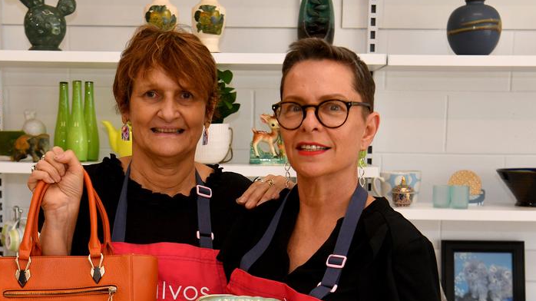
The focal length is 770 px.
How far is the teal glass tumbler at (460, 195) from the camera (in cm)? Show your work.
Endpoints: (458, 185), (458, 208)
Real span ≈ 7.3 cm
Apparent span = 208 - 185 = 23 px
Depth = focal length * real span / apparent span = 770 * 7.3 / 23 = 244.4 cm
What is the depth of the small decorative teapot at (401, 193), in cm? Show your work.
Endpoints: (402, 175), (402, 207)
Real span ≈ 9.8 cm
Apparent span = 207 - 175 = 32 px
Depth = focal length * real span / apparent span = 770 * 9.8 / 32 = 235.8 cm
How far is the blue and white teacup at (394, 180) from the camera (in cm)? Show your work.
Endpoints: (372, 183), (420, 183)
Real span ≈ 15.1 cm
Apparent span = 420 - 372 = 48 px
Depth = focal length * real span / apparent span = 770 * 15.1 / 48 = 242.2 cm
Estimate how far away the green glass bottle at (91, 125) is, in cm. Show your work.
Endpoints: (88, 81), (94, 161)
Real span ≈ 25.2 cm
Apparent span = sqrt((94 - 88)^2 + (161 - 81)^2) = 80 px
Depth = focal length * real span / apparent span = 770 * 25.2 / 80 = 242.6 cm
